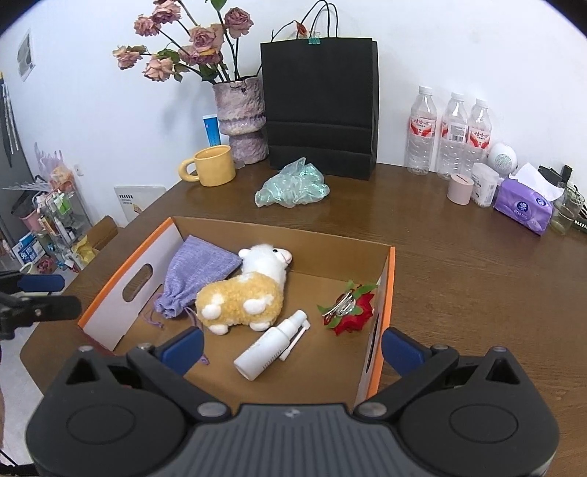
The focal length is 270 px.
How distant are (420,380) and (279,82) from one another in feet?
2.054

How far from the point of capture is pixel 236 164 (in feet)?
2.271

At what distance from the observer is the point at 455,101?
0.464 m

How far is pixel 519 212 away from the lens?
428 millimetres

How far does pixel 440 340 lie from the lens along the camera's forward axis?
0.939 ft

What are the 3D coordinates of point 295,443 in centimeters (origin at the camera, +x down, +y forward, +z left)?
(3.3, 4.3, 0.0)

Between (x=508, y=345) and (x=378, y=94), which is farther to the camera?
(x=378, y=94)

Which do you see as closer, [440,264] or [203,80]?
[440,264]

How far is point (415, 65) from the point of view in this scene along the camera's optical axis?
464mm

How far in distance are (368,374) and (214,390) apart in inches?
6.39

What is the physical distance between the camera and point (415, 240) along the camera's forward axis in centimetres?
42.4

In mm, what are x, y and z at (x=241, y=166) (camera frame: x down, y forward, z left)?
(-269, 703, 143)

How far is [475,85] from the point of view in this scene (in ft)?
1.403

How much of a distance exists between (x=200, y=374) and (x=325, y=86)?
1.842 feet

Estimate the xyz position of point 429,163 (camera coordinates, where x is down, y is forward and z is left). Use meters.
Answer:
(-0.256, 0.599, -0.345)

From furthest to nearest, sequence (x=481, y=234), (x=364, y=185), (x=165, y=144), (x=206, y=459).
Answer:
(x=165, y=144)
(x=364, y=185)
(x=481, y=234)
(x=206, y=459)

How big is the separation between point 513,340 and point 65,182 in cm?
210.4

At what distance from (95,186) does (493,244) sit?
179.6 cm

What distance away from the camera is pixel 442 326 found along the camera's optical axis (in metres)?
0.299

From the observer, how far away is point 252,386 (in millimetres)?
268

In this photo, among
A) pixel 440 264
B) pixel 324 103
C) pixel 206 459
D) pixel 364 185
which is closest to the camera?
pixel 206 459

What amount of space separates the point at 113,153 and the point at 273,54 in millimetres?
996

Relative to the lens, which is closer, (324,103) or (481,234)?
(481,234)
